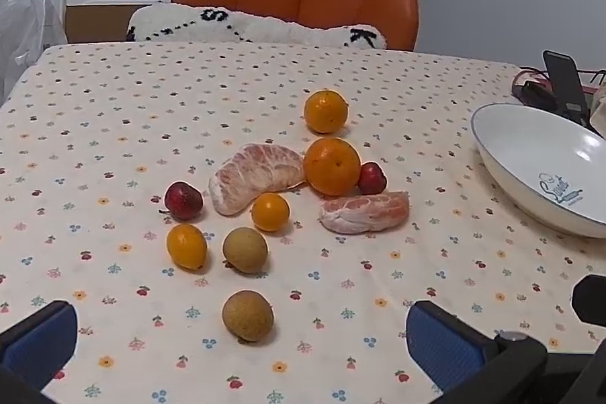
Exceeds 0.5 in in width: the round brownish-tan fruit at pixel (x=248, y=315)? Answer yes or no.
Yes.

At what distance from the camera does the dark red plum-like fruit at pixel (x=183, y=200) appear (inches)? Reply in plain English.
From the viewpoint of this photo, the dark red plum-like fruit at pixel (x=183, y=200) is 12.9 in away.

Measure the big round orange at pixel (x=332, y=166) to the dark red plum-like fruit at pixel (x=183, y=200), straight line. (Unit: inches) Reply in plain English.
Measured in 3D, the distance from the big round orange at pixel (x=332, y=166) to the dark red plum-like fruit at pixel (x=183, y=200) is 4.3 in.

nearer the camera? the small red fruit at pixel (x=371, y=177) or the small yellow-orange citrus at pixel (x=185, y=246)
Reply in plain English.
From the camera's viewpoint, the closer of the small red fruit at pixel (x=371, y=177) and the small yellow-orange citrus at pixel (x=185, y=246) is the small yellow-orange citrus.

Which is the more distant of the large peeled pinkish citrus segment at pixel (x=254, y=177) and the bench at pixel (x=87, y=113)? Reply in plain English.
Of the large peeled pinkish citrus segment at pixel (x=254, y=177) and the bench at pixel (x=87, y=113), the more remote from the camera is the bench.

